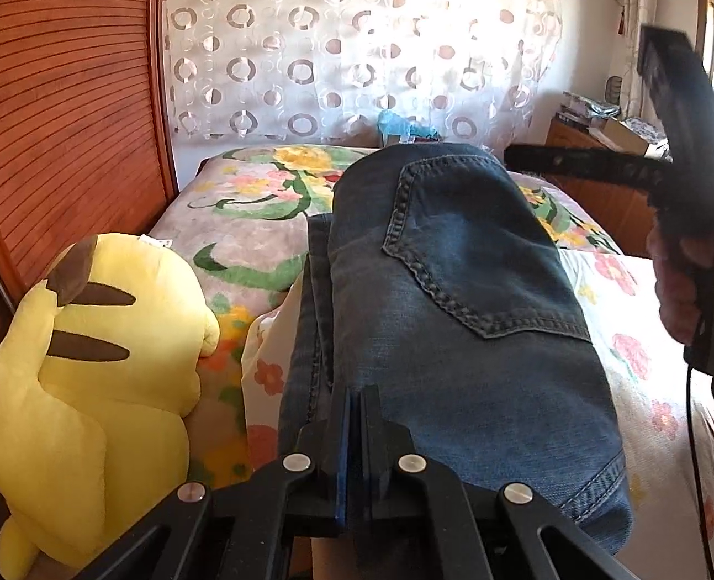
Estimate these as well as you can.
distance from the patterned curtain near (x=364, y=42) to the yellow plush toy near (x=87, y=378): 1.79 metres.
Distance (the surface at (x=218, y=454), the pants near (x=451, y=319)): 0.32 metres.
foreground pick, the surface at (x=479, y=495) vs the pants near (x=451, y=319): The surface at (x=479, y=495).
